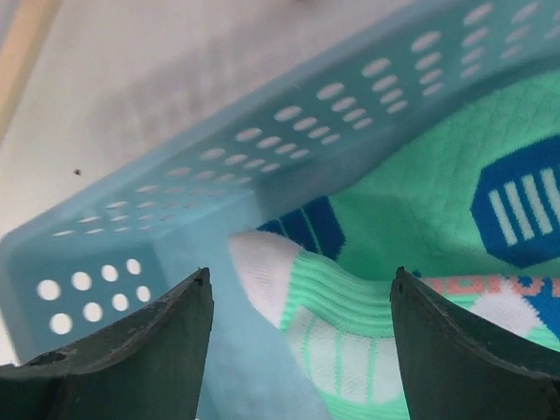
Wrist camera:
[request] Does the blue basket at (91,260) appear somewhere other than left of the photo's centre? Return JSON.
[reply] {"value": "no"}
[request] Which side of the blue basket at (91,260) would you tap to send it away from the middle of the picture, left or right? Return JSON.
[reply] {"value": "right"}
